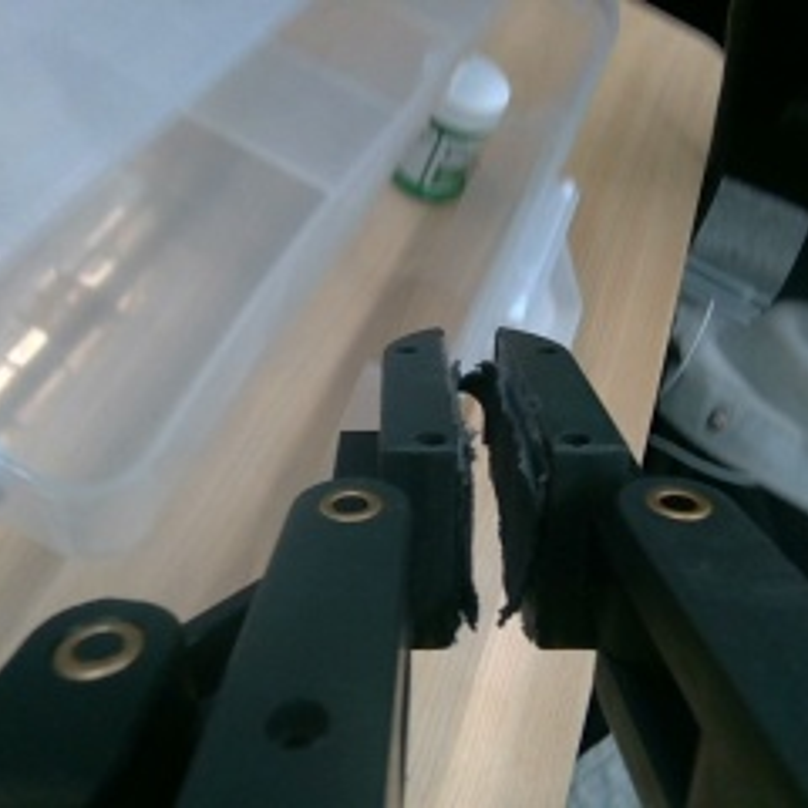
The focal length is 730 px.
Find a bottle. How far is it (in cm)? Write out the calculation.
Position in the image: (439, 159)
Edge pixels: (421, 196), (492, 62)
Apparent size = sqrt((492 - 421)**2 + (196 - 62)**2) = 152 px
Real size ~ 6.4 cm
Distance from the camera = focal length * real size / apparent size = 730 * 6.4 / 152 = 30.7 cm
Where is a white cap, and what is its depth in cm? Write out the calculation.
Position in the image: (479, 89)
Edge pixels: (449, 84), (501, 106)
Apparent size = sqrt((501 - 449)**2 + (106 - 84)**2) = 56 px
Real size ~ 2.4 cm
Distance from the camera = focal length * real size / apparent size = 730 * 2.4 / 56 = 31.3 cm
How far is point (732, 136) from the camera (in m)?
0.45
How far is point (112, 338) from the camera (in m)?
0.26
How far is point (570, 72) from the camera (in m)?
0.44
